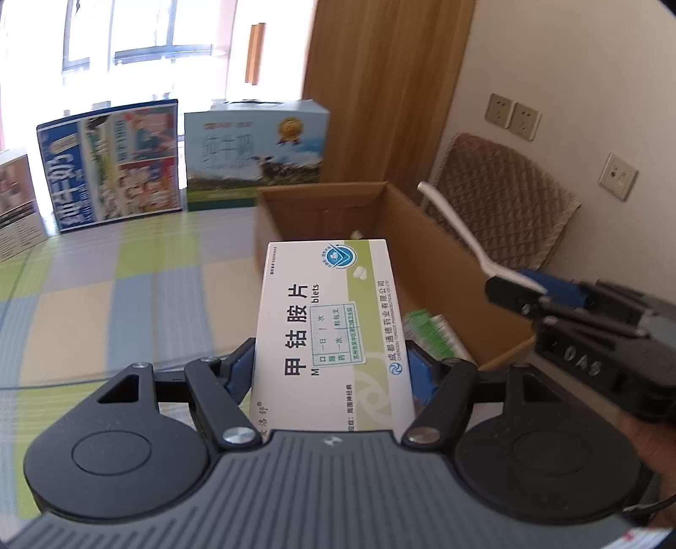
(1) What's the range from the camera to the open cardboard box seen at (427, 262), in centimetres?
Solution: Roughly 42.9 centimetres.
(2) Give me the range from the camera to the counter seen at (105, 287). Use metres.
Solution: It's roughly 0.384 metres from the lens.
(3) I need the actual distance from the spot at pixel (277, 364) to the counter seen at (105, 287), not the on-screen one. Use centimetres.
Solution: Somewhere around 40.4 centimetres.
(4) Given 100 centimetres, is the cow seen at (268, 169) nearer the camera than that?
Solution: Yes
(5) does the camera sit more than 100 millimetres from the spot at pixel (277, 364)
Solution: Yes
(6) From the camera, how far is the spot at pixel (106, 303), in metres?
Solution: 0.364 metres from the camera.
